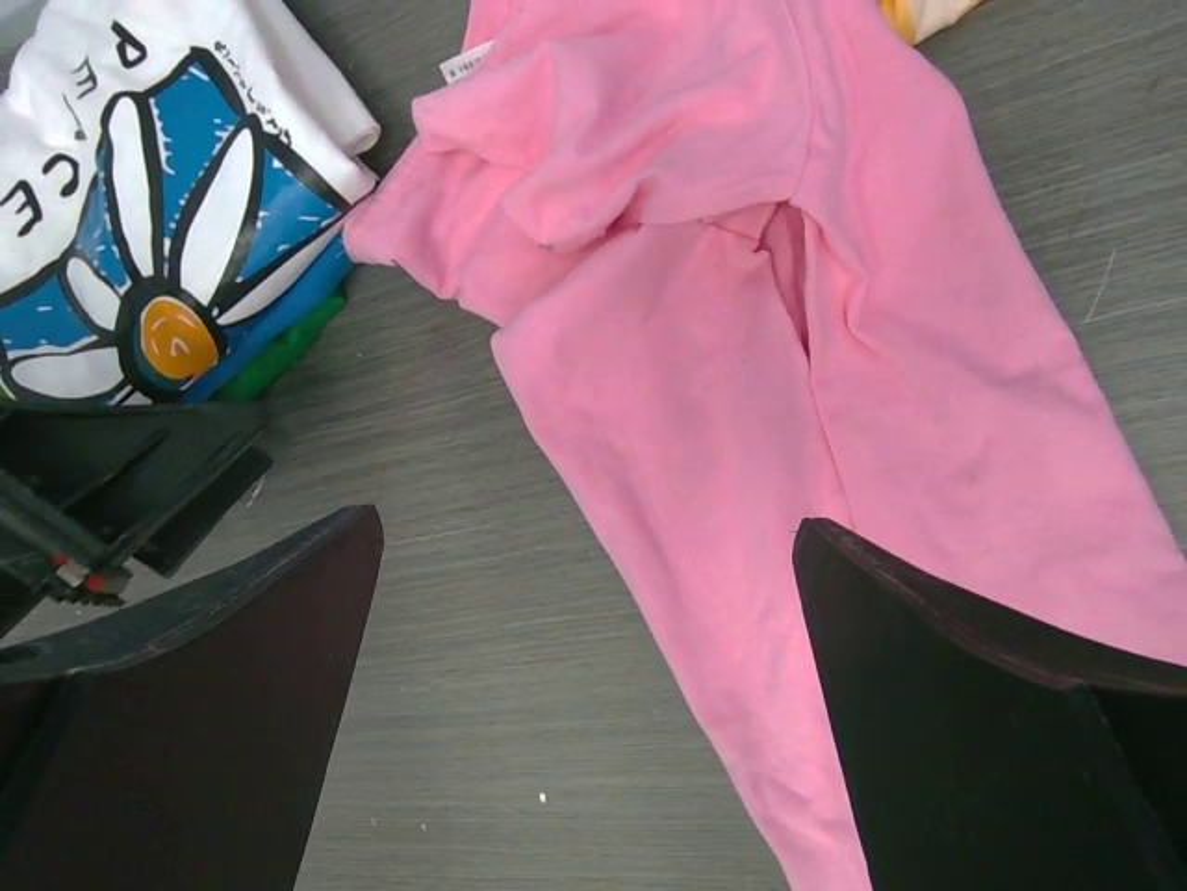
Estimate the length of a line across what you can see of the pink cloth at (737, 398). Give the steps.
Real span ≈ 21.1 cm
Edge pixels: (582, 507), (1001, 214)
Apparent span = √((1001 − 582)² + (507 − 214)²) = 511 px
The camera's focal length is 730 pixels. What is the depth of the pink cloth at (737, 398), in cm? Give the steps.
Distance = focal length × real span ÷ apparent span = 730 × 21.1 ÷ 511 = 30.1 cm
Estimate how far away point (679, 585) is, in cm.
32.6
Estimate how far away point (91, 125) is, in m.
0.353
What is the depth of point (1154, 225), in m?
0.263
